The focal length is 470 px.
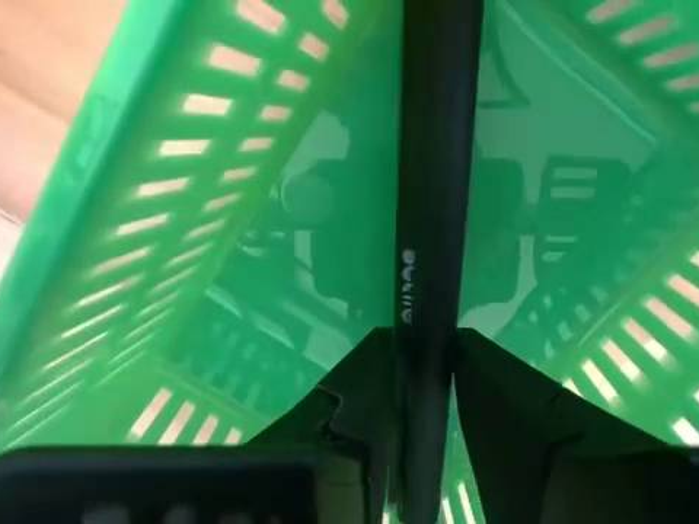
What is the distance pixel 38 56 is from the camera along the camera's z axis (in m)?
0.111

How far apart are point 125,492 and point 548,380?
6.3 cm

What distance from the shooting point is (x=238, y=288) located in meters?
0.123

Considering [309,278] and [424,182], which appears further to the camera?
[309,278]

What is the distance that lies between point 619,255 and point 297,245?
0.259ft

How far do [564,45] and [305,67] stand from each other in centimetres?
5.5

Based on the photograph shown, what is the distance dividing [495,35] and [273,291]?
79 millimetres

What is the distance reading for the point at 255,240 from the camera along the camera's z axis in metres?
0.118

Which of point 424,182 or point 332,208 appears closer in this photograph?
point 424,182

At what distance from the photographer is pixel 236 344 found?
0.424ft

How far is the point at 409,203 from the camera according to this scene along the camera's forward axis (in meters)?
0.087

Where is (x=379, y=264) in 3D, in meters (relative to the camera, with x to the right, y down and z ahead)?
(0.008, 0.001, 0.117)

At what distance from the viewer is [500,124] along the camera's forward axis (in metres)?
0.104

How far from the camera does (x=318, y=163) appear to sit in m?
0.110

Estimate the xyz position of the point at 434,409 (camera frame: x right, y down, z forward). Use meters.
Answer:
(0.017, 0.030, 0.095)

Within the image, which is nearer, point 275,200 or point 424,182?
point 424,182

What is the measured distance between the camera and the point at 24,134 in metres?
0.117

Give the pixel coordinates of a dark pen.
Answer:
(423, 219)
